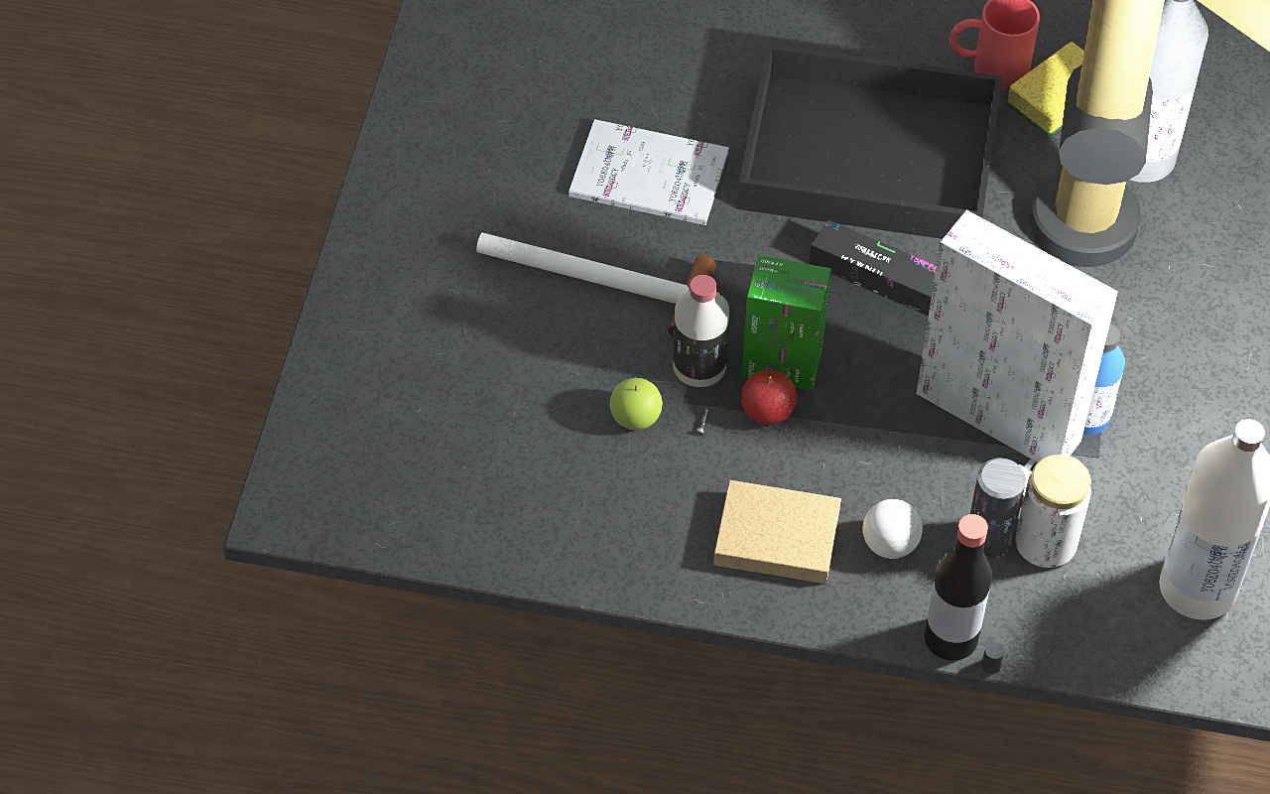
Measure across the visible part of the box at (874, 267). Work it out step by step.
Physical size ≈ 5.7 cm
Edges: (866, 287), (885, 244)
Apparent size = √((885 - 866)² + (287 - 244)²) = 47 px
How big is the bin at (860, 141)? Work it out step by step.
Physical size ≈ 30.2 cm
Edges: (751, 126), (990, 160)
Apparent size = √((990 - 751)² + (160 - 126)²) = 241 px
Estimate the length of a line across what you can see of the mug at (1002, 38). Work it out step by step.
Physical size ≈ 10.2 cm
Edges: (974, 63), (1037, 10)
Apparent size = √((1037 - 974)² + (63 - 10)²) = 82 px
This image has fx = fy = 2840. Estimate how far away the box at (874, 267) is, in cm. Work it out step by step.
Distance from the camera = focal length × physical size / apparent size = 2840 × 5.7 / 47 = 344.4 cm
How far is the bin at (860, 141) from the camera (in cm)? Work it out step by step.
Distance from the camera = focal length × physical size / apparent size = 2840 × 30.2 / 241 = 355.9 cm
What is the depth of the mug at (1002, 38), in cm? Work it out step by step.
Distance from the camera = focal length × physical size / apparent size = 2840 × 10.2 / 82 = 353.3 cm
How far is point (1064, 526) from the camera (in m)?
3.122
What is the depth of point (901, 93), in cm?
359.4
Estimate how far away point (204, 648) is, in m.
3.925
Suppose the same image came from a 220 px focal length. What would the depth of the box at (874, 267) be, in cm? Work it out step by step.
Distance from the camera = focal length × physical size / apparent size = 220 × 5.7 / 47 = 26.7 cm
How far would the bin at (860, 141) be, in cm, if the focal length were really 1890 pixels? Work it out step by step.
Distance from the camera = focal length × physical size / apparent size = 1890 × 30.2 / 241 = 236.8 cm
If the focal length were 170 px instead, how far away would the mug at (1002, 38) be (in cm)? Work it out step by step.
Distance from the camera = focal length × physical size / apparent size = 170 × 10.2 / 82 = 21.1 cm
